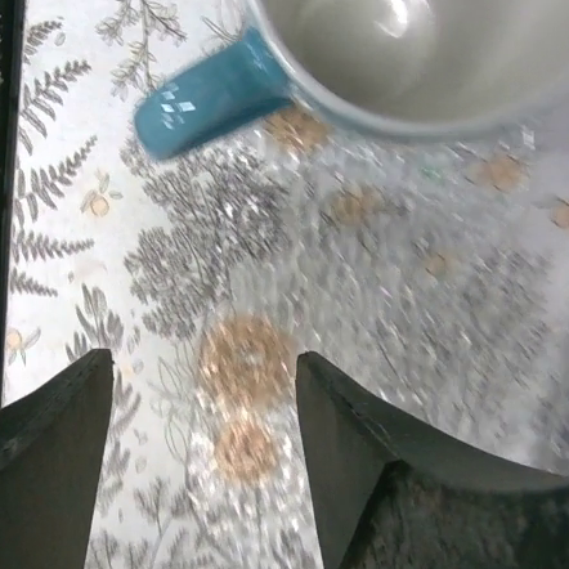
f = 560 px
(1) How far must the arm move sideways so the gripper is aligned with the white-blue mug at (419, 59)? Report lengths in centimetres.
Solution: Around 8.1cm to the right.
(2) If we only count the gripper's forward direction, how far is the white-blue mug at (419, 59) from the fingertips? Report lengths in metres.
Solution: 0.121m forward.
